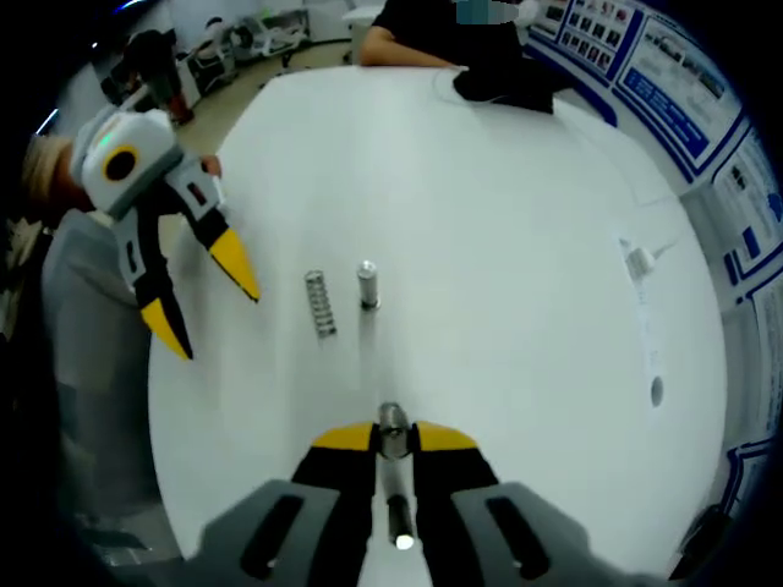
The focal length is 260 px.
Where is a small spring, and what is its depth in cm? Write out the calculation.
Pixel: (313, 278)
Endpoints: (312, 270), (328, 336)
Span in pixels = sqrt((328 - 312)^2 + (336 - 270)^2) = 68 px
Real span: about 5.4 cm
Distance from the camera = focal length * real span / span in pixels = 260 * 5.4 / 68 = 20.6 cm
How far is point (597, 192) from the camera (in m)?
0.283
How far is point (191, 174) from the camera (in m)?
0.121
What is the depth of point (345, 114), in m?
0.296
